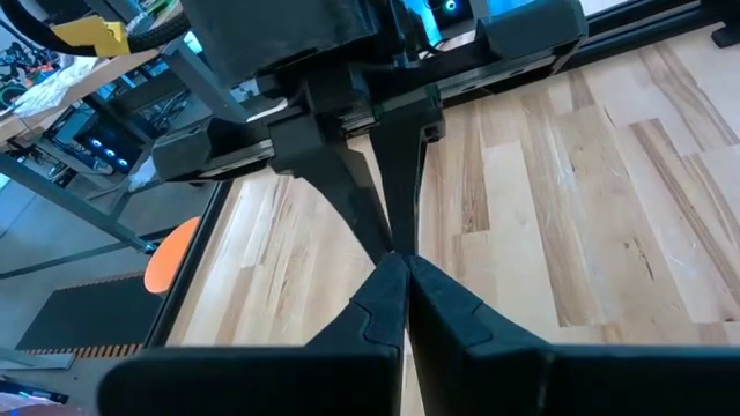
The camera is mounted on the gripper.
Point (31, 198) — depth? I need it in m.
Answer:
Roughly 4.200 meters from the viewpoint.
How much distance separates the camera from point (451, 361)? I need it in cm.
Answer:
Estimated at 6.4 centimeters.
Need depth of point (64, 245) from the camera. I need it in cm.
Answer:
About 305.5 centimeters from the camera.
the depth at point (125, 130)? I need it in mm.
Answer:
The camera is 2328 millimeters from point (125, 130).
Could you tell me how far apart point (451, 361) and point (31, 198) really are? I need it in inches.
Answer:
The distance is about 223.3 inches.
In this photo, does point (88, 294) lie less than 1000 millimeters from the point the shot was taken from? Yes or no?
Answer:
no
